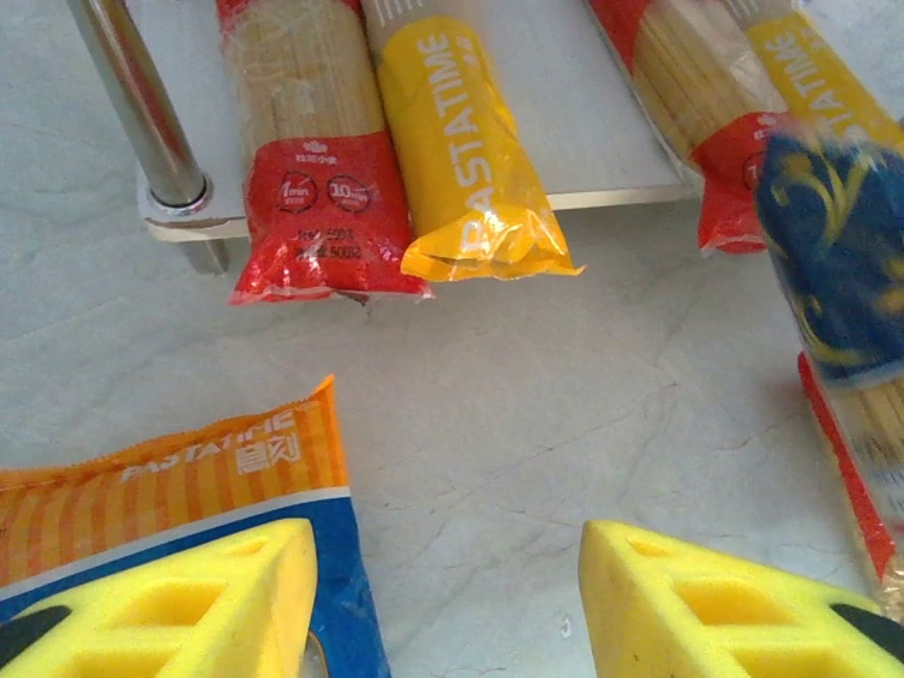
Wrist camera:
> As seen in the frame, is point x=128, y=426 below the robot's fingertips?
No
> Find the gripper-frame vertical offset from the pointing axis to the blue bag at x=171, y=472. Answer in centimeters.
Down 8.4 cm
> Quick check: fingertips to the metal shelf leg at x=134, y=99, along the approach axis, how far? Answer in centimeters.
Roughly 17.1 cm
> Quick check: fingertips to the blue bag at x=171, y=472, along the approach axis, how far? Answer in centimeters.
Roughly 12.3 cm
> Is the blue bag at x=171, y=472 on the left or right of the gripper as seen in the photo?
Left
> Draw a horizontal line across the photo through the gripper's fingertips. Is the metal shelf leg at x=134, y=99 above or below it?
Above
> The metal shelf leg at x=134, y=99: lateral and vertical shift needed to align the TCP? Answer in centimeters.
Left 12.3 cm / up 6.3 cm
